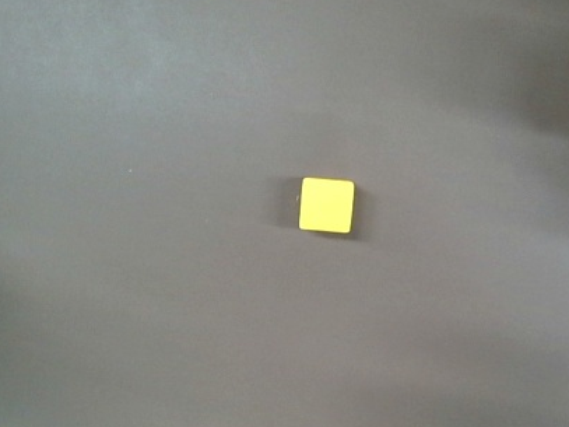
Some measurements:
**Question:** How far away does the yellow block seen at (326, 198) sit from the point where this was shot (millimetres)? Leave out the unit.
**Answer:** 522

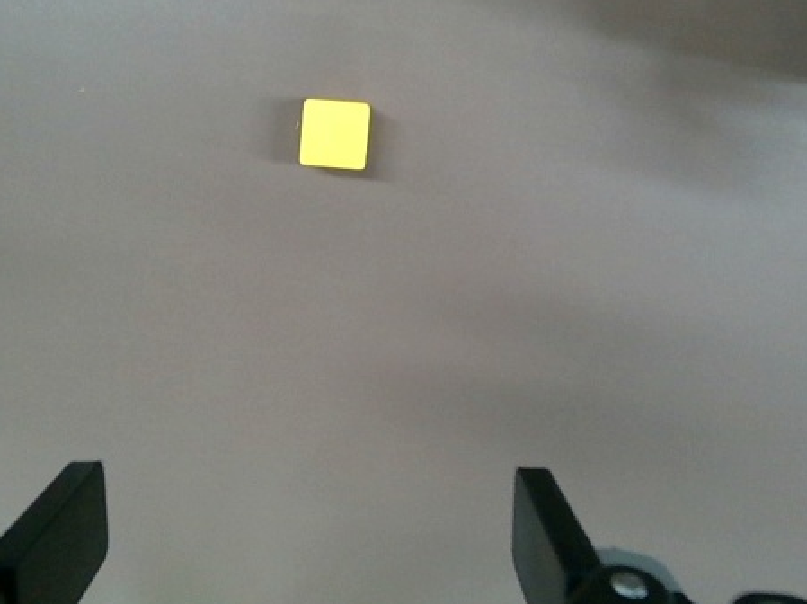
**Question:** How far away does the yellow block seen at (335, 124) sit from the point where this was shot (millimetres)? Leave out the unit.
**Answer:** 522

